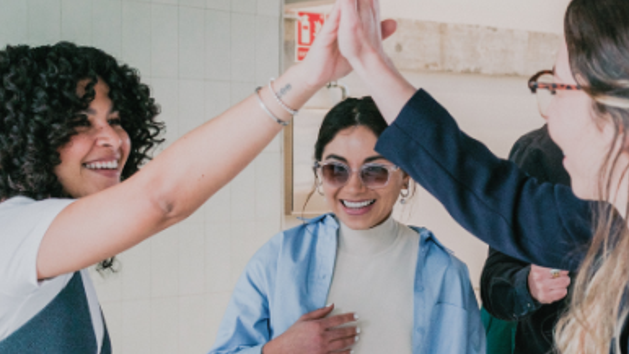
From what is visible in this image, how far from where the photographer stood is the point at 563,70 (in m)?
1.20

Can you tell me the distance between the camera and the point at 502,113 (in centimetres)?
691

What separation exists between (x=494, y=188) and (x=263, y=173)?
276 cm

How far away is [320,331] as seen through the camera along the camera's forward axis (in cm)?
229

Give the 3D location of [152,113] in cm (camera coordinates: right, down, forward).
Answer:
(-31, -12, 207)

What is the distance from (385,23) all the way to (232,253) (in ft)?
8.82

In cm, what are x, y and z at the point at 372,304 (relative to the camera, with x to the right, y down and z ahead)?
(14, 31, 248)

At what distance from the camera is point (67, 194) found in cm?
187

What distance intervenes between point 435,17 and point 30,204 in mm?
5190

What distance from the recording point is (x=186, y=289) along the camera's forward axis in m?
4.12

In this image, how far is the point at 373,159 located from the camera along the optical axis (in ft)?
8.29

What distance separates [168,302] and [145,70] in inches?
35.1

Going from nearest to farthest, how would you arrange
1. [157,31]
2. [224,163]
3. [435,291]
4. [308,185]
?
[224,163] → [435,291] → [157,31] → [308,185]

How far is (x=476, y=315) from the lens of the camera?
8.35ft

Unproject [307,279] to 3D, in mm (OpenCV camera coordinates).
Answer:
(-17, 251, 2521)

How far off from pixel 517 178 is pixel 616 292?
454 millimetres

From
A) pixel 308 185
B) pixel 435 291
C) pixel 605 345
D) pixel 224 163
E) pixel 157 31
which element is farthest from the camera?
pixel 308 185

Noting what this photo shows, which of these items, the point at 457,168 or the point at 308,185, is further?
the point at 308,185

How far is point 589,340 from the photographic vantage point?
121 centimetres

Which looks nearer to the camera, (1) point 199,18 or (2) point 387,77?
(2) point 387,77

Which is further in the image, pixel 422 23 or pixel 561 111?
pixel 422 23

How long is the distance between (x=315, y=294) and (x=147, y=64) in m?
1.77

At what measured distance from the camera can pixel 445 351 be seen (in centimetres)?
244
